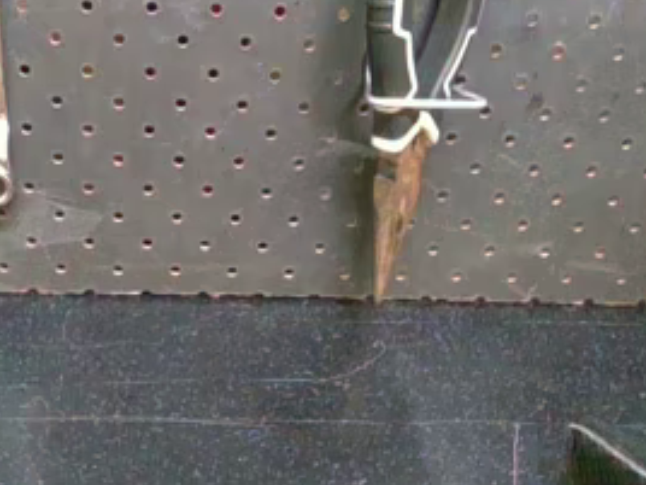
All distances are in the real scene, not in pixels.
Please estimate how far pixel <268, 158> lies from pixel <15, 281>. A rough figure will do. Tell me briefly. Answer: roughly 0.13 m
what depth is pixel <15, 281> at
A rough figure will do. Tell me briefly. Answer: I'd estimate 0.34 m.
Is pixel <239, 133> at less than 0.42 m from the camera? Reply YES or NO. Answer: YES
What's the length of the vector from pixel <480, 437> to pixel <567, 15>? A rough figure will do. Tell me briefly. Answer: Straight line: 0.17 m.
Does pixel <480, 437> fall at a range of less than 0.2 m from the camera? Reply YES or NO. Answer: NO
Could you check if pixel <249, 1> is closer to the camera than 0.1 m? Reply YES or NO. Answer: NO
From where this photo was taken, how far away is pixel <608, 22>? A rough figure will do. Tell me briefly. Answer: Close to 0.34 m.
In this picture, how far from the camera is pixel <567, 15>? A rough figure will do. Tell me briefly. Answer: Roughly 0.34 m from the viewpoint.
